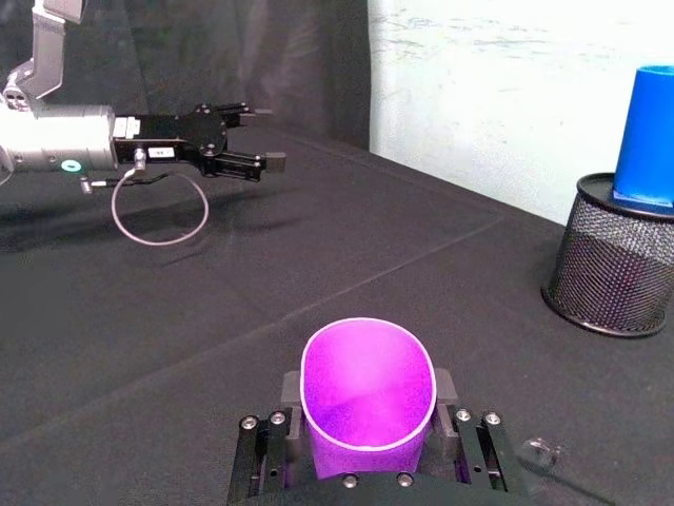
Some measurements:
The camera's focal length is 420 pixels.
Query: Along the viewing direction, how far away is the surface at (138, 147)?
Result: Around 36.5 cm.
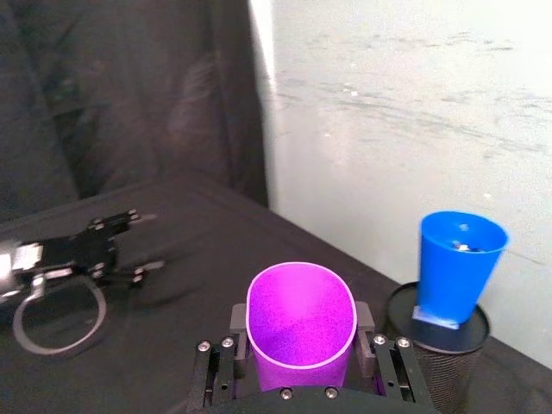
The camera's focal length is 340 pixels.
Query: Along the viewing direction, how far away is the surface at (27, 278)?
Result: Around 36.1 cm.
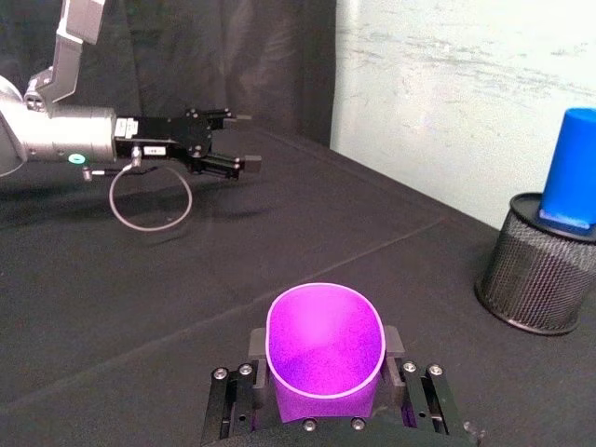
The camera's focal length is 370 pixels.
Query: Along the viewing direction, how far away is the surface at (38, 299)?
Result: Around 32.5 cm.
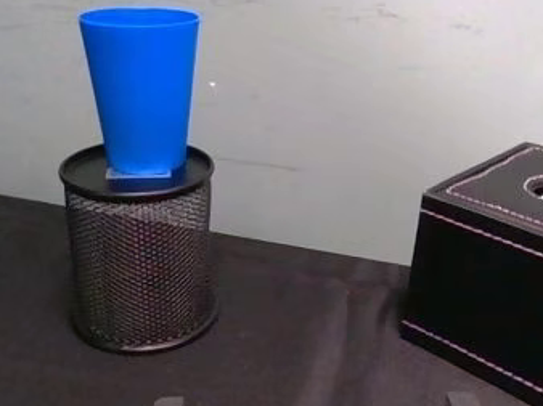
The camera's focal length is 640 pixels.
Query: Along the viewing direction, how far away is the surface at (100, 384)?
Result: Around 32.9 cm.
